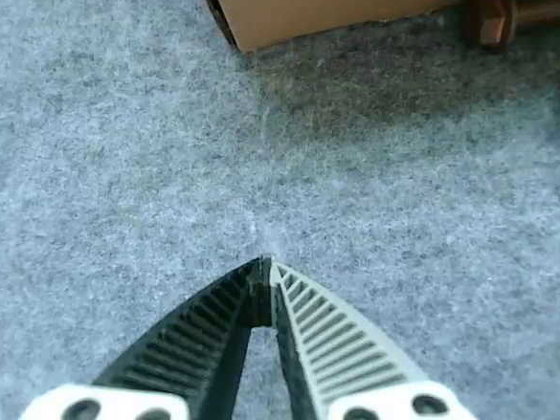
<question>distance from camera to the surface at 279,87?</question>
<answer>I'd estimate 14.4 cm.</answer>
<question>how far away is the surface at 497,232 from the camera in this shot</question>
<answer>13.0 cm or so.</answer>
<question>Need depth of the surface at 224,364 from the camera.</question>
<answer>About 9.3 cm from the camera.</answer>
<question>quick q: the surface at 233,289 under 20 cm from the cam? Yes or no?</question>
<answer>yes</answer>
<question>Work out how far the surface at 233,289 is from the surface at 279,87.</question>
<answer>Looks like 7.0 cm.</answer>
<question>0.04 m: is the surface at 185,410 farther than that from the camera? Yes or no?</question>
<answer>yes</answer>
